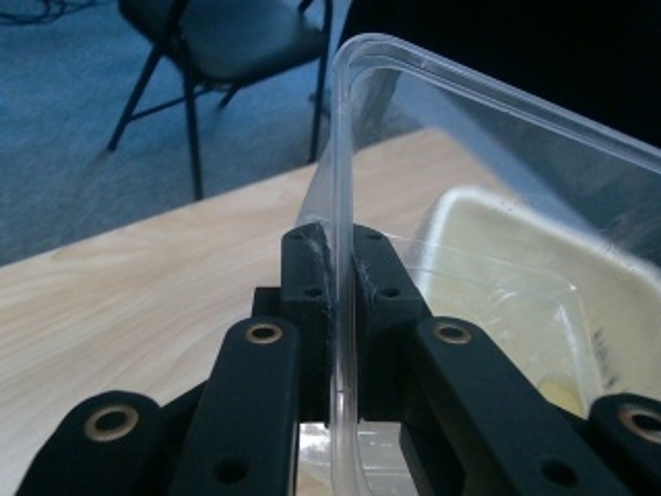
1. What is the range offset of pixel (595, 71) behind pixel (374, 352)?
108.5 cm
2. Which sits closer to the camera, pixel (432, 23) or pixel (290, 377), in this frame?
Pixel (290, 377)
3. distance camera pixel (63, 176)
109.1 cm
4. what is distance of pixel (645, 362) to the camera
27.0 cm
